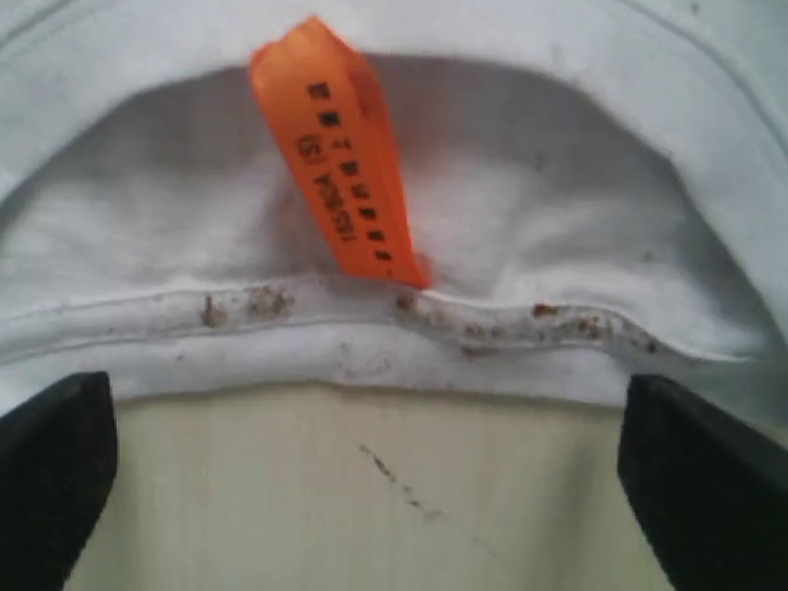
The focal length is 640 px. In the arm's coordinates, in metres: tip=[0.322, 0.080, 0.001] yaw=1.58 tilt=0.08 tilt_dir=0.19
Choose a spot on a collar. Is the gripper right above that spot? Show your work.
Collar: pixel (343, 328)
Spot straight below the gripper: (373, 371)
Gap right in the picture ~ -0.006 m
Gap up in the picture ~ 0.011 m
Picture right, in the arm's axes = (cos(yaw), sin(yaw)) = (cos(1.58), sin(1.58)) = (-0.009, 1.000)
Picture up, in the arm's axes = (-sin(yaw), cos(yaw)) = (-1.000, -0.009)
Move = gap right * picture right + gap up * picture up = -0.006 * (-0.009, 1.000) + 0.011 * (-1.000, -0.009) = (-0.011, -0.006) m
Goal = tip + move = (0.322, 0.080) + (-0.011, -0.006) = (0.311, 0.074) m
Distance to move = sqrt((-0.011)**2 + (-0.006)**2) = 0.013 m
Lined up (within 0.02 m)? 0.013 < 0.02, so yes
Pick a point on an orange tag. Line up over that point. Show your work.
Orange tag: pixel (343, 160)
Spot straight below the gripper: (373, 371)
Gap right in the picture ~ -0.006 m
Gap up in the picture ~ 0.050 m
Picture right, in the arm's axes = (cos(yaw), sin(yaw)) = (cos(1.58), sin(1.58)) = (-0.009, 1.000)
Picture up, in the arm's axes = (-sin(yaw), cos(yaw)) = (-1.000, -0.009)
Move = gap right * picture right + gap up * picture up = -0.006 * (-0.009, 1.000) + 0.050 * (-1.000, -0.009) = (-0.050, -0.006) m
Goal = tip + move = (0.322, 0.080) + (-0.050, -0.006) = (0.272, 0.074) m
Distance to move = sqrt((-0.050)**2 + (-0.006)**2) = 0.050 m
Lined up already (within 0.02 m)? 0.050 >= 0.02, so no
